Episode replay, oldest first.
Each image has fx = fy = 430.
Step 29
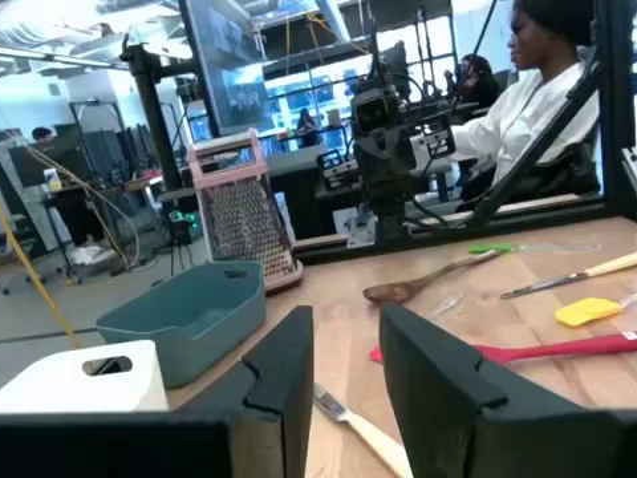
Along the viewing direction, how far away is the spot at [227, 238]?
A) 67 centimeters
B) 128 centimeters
A
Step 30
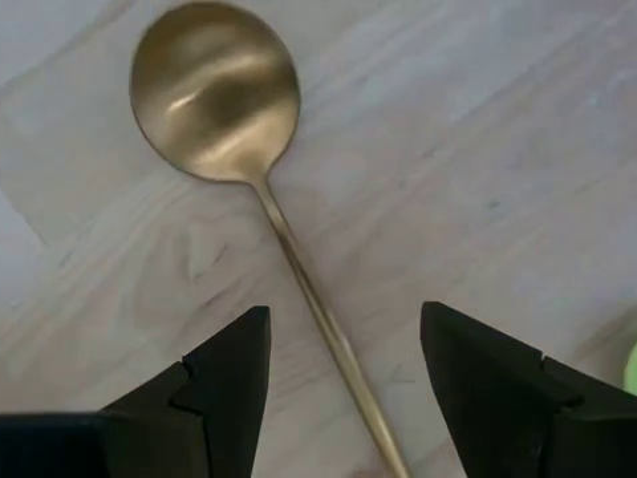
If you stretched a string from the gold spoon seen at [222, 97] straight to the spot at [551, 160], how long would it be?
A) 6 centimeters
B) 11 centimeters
B
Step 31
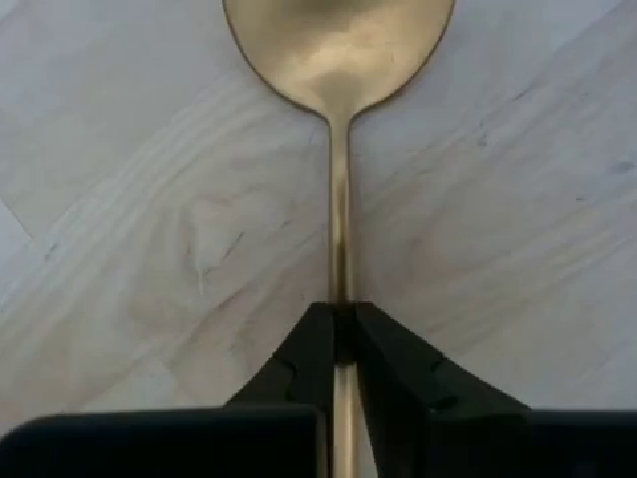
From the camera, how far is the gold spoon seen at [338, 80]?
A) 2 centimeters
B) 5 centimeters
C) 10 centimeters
C
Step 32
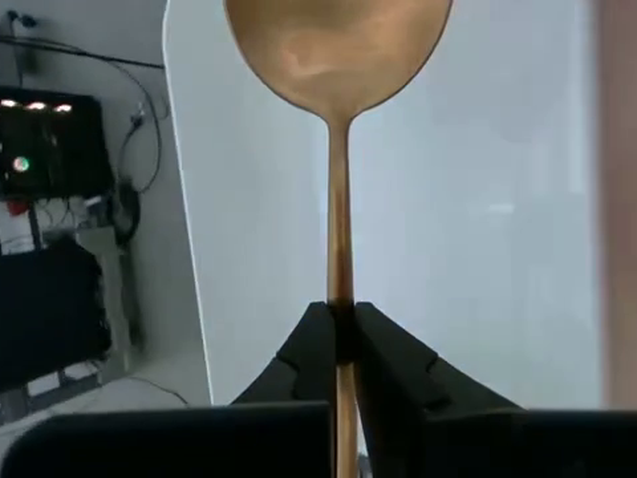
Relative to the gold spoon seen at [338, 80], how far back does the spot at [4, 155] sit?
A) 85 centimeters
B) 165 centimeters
B
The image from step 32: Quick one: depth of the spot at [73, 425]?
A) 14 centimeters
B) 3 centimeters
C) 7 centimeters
B
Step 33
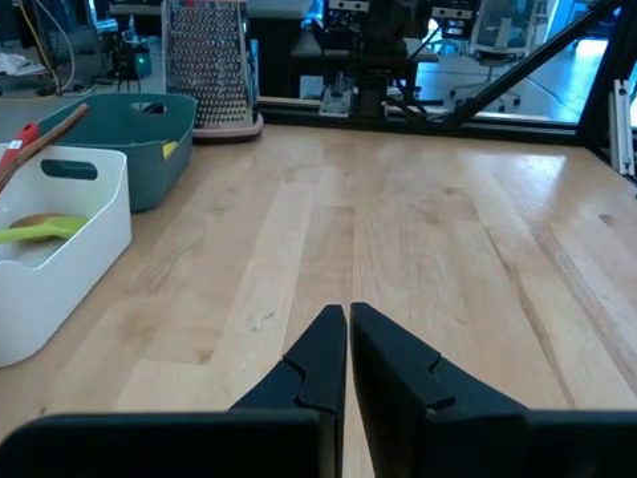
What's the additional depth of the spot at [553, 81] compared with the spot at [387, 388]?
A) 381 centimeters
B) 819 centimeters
A
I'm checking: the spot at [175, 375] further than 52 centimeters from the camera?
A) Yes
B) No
B
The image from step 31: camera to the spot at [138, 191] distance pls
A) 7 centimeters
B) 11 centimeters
B
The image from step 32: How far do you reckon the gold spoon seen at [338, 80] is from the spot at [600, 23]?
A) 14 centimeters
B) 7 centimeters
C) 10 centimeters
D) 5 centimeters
C
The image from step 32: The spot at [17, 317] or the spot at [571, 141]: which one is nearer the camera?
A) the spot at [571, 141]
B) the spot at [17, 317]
A
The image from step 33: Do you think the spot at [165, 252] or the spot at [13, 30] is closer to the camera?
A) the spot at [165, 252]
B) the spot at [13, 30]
A
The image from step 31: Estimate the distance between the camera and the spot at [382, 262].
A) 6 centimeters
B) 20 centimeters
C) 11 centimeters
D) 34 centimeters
C
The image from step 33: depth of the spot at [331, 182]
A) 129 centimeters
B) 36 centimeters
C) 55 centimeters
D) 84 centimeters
C
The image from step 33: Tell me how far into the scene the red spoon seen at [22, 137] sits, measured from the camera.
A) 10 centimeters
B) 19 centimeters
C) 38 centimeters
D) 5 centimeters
C
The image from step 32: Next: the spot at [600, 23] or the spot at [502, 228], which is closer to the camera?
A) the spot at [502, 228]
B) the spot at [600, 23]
B
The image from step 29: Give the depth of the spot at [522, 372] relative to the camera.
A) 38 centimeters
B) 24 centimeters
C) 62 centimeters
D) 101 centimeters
A
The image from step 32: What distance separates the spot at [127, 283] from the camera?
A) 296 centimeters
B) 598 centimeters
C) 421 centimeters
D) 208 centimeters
D
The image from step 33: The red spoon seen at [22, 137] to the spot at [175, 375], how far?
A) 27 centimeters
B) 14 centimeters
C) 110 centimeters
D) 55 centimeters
A
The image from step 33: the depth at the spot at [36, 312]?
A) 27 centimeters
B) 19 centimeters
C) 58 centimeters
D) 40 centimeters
A
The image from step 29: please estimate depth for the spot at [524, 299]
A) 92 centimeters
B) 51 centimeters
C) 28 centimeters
B
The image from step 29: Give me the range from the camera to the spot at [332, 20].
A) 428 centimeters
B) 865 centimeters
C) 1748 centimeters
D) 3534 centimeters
A
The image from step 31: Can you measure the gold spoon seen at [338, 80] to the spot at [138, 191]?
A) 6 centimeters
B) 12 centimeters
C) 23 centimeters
A
